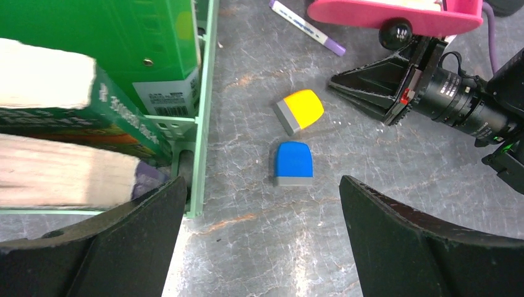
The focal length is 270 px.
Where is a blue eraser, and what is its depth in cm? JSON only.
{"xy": [293, 162], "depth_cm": 30.8}
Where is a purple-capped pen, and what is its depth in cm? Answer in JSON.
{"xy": [306, 28], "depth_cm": 36.2}
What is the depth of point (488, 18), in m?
0.401
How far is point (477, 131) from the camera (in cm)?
30.2
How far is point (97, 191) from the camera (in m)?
0.124
